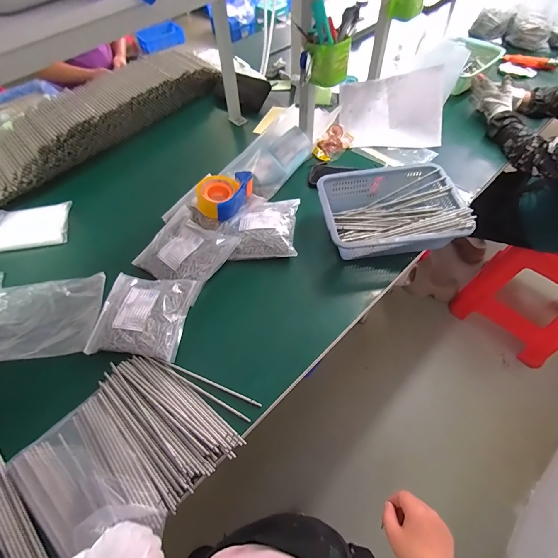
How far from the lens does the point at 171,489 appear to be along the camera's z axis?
1.720 ft

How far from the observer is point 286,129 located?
3.015 ft

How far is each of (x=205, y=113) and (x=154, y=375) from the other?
912mm

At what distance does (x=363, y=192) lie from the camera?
85.2cm

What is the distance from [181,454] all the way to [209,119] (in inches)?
40.58

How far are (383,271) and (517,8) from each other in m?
1.19

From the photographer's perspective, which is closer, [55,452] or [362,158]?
[55,452]

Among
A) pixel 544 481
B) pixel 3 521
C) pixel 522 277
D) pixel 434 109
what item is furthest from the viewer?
pixel 522 277

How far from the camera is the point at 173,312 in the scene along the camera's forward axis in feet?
2.27

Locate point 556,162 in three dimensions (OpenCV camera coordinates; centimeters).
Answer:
(68.5, -28.7, 81.2)

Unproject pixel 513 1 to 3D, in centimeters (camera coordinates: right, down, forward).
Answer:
(83.0, -98.5, 116.7)

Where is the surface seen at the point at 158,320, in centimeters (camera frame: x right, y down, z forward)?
(-24.5, 8.5, 66.9)

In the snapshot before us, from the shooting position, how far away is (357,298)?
2.343 feet

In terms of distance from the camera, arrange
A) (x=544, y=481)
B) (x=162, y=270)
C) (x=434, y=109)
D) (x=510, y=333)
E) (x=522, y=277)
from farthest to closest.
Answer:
(x=522, y=277) > (x=510, y=333) > (x=544, y=481) > (x=434, y=109) > (x=162, y=270)

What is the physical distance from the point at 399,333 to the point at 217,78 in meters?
1.19

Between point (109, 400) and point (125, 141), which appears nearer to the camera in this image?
point (109, 400)

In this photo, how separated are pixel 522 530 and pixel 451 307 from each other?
0.76 meters

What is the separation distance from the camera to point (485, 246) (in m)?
1.45

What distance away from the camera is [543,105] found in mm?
961

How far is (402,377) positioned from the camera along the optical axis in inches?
50.13

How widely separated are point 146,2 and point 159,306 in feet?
1.67

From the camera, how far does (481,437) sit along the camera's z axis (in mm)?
1183

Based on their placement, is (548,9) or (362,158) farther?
(548,9)
